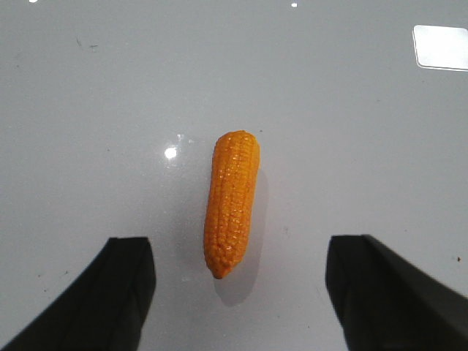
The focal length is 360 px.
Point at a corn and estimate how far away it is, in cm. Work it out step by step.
Pixel: (236, 155)
Edge pixels: (222, 278), (239, 131)
Size in the image = √((239 − 222)² + (278 − 131)²) = 148 px
Actual size ≈ 13.2 cm
Distance = focal length × actual size ÷ size in the image = 360 × 13.2 ÷ 148 = 32.1 cm
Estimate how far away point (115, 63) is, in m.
0.438
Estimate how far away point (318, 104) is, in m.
0.402
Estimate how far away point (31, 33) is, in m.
0.467
